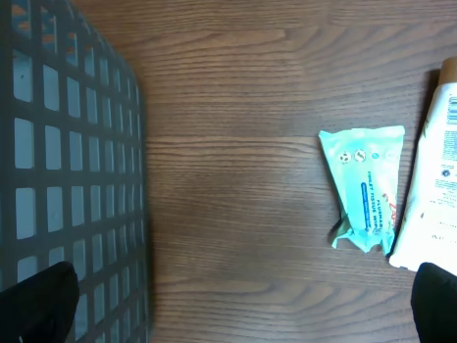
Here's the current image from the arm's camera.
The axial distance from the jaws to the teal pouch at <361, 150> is 22.0 centimeters.
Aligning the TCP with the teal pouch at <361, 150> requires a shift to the right.
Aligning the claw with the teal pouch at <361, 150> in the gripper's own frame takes 12.1 centimeters to the right and 5.1 centimeters down.
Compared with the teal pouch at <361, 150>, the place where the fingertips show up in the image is lower.
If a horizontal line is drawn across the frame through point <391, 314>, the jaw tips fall above it.
